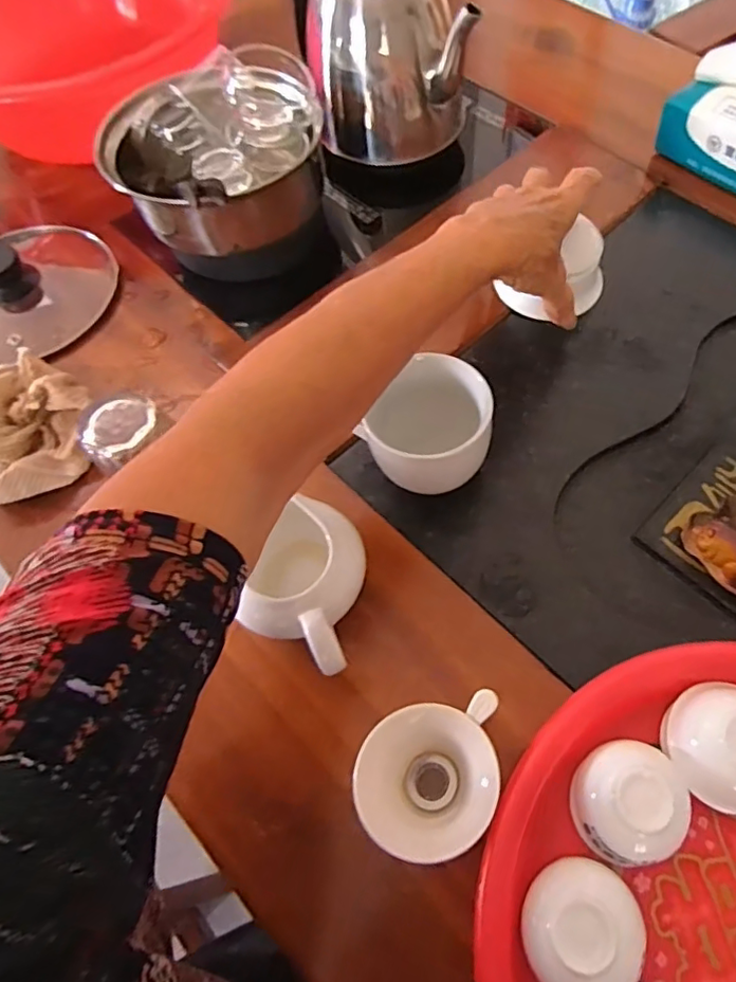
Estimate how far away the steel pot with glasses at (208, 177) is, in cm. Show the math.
Edges: (242, 45), (242, 283)
Physical size ~ 18.8 cm
Apparent size = 283 - 45 = 238 px
Focal length ~ 600 px
Depth = focal length * physical size / apparent size = 600 * 18.8 / 238 = 47.4 cm
